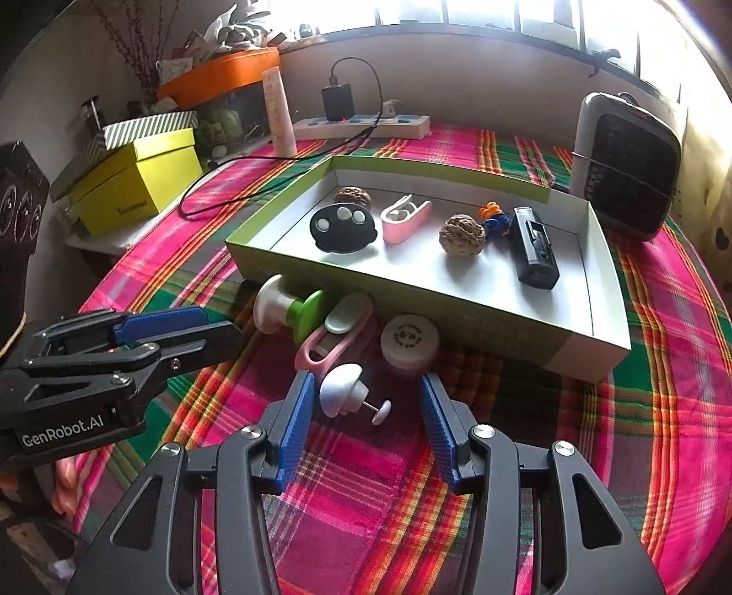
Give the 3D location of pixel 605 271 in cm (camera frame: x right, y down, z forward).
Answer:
(15.0, -2.2, 12.6)

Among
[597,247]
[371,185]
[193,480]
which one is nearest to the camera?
[193,480]

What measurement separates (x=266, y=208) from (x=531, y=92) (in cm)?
53.2

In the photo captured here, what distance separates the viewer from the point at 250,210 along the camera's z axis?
265 millimetres

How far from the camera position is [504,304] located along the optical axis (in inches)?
5.99

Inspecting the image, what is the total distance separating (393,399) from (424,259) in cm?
9.8

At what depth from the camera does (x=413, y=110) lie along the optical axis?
0.467 meters

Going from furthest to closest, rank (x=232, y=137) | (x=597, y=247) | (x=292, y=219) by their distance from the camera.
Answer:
(x=232, y=137), (x=292, y=219), (x=597, y=247)

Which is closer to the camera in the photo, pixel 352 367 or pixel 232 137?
pixel 352 367

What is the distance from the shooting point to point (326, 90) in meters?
0.367

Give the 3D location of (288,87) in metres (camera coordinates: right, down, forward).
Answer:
(-0.173, -0.507, 0.488)

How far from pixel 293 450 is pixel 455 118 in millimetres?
596

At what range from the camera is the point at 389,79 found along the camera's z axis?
43.1 cm

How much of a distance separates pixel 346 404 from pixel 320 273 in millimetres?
68

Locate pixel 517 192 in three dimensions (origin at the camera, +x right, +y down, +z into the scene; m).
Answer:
(0.125, -0.093, 0.192)

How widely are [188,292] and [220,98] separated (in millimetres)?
456

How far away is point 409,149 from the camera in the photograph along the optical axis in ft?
1.087

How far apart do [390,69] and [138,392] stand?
62.4 centimetres

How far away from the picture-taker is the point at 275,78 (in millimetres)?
272

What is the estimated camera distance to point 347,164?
245 mm

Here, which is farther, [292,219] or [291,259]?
[292,219]

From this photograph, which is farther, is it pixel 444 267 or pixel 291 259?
pixel 444 267

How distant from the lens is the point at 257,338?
15.9 cm
